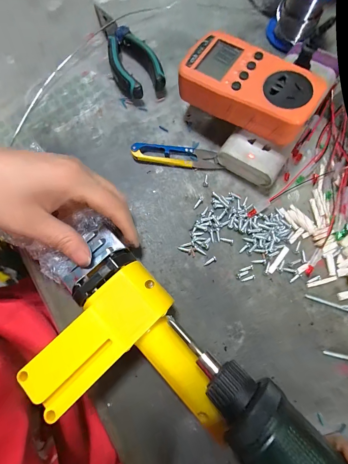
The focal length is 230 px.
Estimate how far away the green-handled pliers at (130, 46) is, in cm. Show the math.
Edges: (104, 10), (132, 101)
True size across the view ~ 11.6 cm
Size in pixels = sqrt((132 - 104)**2 + (101 - 10)**2) = 95 px
Depth = focal length * true size / size in pixels = 230 * 11.6 / 95 = 28.1 cm
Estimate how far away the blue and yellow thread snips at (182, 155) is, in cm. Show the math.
Edges: (130, 151), (217, 161)
True size across the view ~ 9.6 cm
Size in pixels = sqrt((217 - 130)**2 + (161 - 151)**2) = 88 px
Depth = focal length * true size / size in pixels = 230 * 9.6 / 88 = 25.1 cm
